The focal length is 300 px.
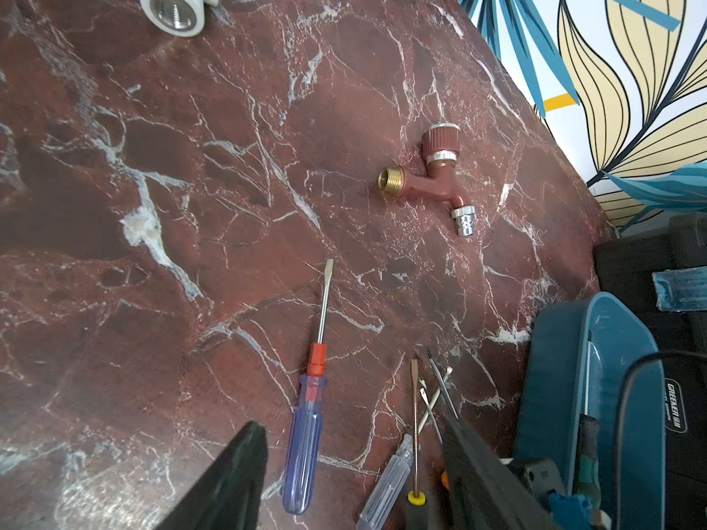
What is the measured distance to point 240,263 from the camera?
220mm

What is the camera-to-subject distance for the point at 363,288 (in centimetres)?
26.3

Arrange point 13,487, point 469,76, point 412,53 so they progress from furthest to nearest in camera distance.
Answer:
point 469,76 → point 412,53 → point 13,487

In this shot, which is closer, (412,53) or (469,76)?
(412,53)

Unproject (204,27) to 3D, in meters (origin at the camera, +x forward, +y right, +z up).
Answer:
(0.236, -0.119, 0.177)

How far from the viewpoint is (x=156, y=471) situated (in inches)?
7.06

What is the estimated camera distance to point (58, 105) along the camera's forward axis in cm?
18.6

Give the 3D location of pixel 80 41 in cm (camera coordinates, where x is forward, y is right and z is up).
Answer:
(19.7, -18.2, 13.9)

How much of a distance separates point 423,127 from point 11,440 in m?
0.38

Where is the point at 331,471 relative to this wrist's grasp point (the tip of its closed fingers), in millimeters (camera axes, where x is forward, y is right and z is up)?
(131, -17, -97)

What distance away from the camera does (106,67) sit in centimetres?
20.1

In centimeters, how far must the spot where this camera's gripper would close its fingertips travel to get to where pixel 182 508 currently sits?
4.9

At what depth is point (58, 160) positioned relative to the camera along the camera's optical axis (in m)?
0.18

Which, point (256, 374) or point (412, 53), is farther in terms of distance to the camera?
point (412, 53)

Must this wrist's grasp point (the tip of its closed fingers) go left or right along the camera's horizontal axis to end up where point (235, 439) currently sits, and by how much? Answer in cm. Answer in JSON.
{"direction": "left", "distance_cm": 3.3}

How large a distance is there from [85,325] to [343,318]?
167mm

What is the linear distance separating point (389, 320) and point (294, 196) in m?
0.13

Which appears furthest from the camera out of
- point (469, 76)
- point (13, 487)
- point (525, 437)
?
point (469, 76)

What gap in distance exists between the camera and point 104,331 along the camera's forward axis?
0.18 m

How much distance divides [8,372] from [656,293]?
611mm

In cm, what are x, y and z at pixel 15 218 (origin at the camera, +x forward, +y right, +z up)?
(16.9, -19.3, 2.5)

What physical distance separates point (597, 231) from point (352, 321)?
17.68 inches

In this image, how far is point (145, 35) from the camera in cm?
21.5

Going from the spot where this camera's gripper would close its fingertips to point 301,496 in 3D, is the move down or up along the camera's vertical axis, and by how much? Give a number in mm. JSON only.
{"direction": "down", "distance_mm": 96}

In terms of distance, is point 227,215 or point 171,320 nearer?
point 171,320

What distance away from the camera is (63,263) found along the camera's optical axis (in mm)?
175

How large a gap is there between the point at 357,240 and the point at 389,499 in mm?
203
